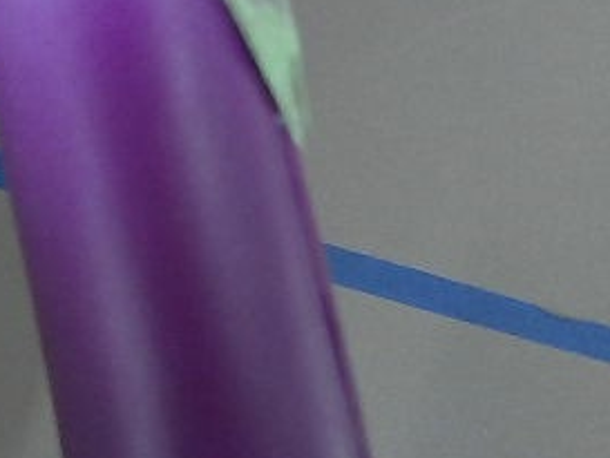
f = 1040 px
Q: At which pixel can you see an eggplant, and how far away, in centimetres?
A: 186,396, 12.8 cm
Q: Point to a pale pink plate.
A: Pale pink plate not found
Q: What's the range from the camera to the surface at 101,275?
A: 12.8 cm
